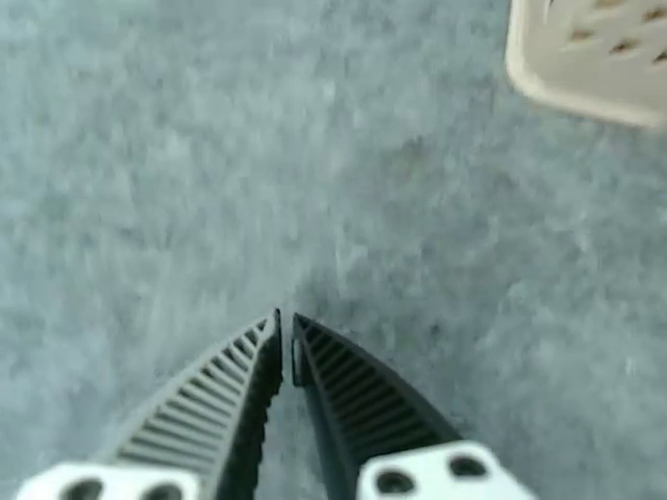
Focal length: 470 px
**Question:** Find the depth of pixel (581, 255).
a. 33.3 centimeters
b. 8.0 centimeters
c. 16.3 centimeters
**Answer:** c. 16.3 centimeters

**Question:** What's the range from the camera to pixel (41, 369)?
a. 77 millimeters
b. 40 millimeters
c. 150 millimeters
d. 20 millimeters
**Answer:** c. 150 millimeters

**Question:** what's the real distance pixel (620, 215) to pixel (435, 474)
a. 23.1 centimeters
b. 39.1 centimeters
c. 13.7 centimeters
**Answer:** c. 13.7 centimeters

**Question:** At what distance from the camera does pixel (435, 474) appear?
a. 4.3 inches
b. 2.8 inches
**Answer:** b. 2.8 inches

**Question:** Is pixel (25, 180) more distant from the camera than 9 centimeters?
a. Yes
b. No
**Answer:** a. Yes

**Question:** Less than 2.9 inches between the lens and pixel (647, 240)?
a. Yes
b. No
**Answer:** b. No

